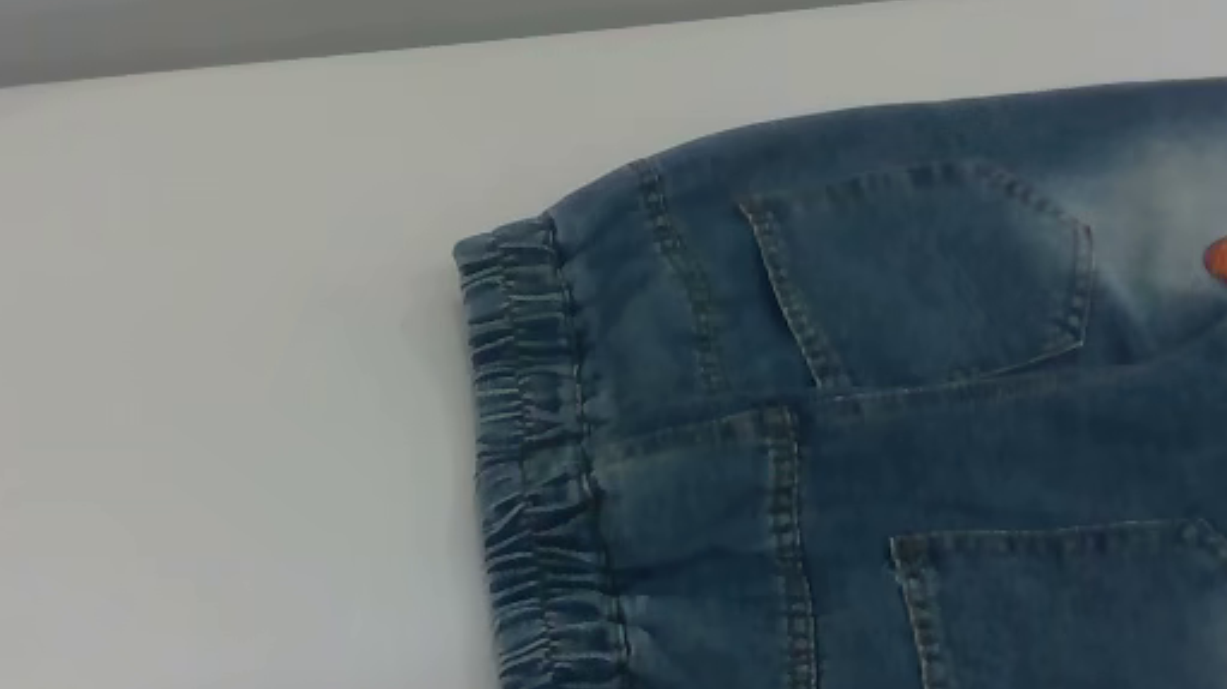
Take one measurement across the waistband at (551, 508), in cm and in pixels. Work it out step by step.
Actual span ≈ 4.1 cm
Opposite edges: (481, 517), (595, 503)
Apparent span = √((595 − 481)² + (517 − 503)²) = 115 px
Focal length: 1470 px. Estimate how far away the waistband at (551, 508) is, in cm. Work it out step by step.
Distance = focal length × actual span ÷ apparent span = 1470 × 4.1 ÷ 115 = 52.4 cm
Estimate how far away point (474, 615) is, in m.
0.52
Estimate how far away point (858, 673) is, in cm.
48.7
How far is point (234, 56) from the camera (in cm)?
73.0
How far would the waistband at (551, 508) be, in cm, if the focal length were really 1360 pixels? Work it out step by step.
Distance = focal length × actual span ÷ apparent span = 1360 × 4.1 ÷ 115 = 48.5 cm
